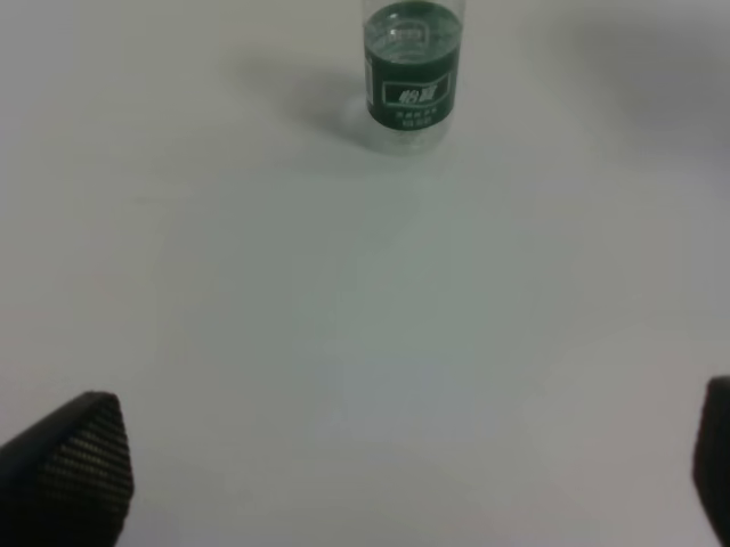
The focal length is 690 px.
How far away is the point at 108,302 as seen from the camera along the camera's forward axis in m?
0.40

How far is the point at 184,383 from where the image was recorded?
0.36m

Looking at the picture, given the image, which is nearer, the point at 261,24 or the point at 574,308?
the point at 574,308

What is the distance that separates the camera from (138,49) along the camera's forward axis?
54.3 cm

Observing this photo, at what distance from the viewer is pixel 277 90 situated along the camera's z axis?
51.3 cm

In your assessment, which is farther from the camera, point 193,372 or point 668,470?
point 193,372

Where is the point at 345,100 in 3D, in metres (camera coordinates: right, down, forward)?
(-0.019, -0.129, 0.506)

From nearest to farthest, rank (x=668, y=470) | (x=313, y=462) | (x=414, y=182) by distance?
(x=668, y=470) < (x=313, y=462) < (x=414, y=182)

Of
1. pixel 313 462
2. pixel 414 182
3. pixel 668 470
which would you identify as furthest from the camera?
pixel 414 182

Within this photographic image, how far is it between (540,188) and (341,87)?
16.9cm

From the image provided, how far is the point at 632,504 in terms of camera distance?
326 mm

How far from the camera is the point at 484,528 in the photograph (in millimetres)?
318

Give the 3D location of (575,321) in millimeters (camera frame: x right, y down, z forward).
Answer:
(114, 25, 389)

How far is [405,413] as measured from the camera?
0.35 metres

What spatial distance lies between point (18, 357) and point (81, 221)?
99mm

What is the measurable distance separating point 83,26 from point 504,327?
0.42 metres

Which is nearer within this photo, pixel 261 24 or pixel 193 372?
pixel 193 372

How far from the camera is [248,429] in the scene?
0.35 m

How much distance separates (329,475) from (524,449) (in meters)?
0.10

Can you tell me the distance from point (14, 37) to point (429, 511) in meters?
0.49

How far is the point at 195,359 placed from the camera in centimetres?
37.2

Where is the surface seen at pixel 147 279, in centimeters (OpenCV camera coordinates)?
(-13.0, 0.1, 40.5)

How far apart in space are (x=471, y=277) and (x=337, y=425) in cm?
12.2
